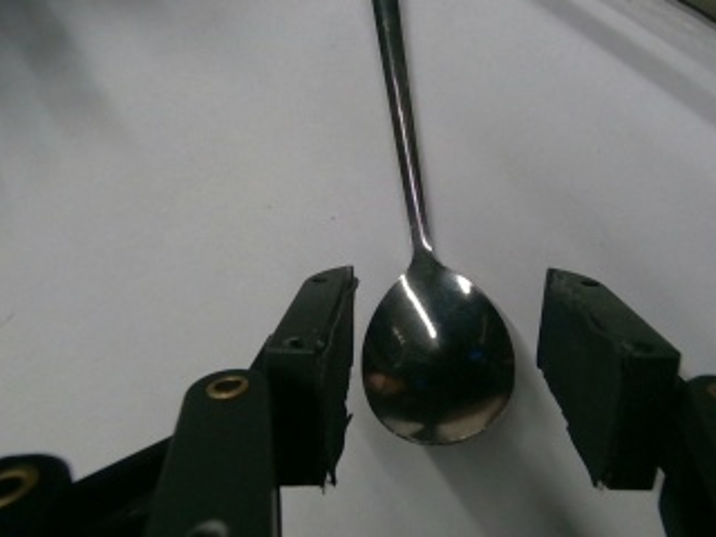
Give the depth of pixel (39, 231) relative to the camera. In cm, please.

It's about 17.6cm away.

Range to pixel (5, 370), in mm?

155mm from the camera.

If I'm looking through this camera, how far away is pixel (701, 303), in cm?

That's 11.2cm.

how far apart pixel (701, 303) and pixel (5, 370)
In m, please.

About 0.196m apart.

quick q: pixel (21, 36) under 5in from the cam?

no

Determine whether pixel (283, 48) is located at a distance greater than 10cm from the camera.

yes

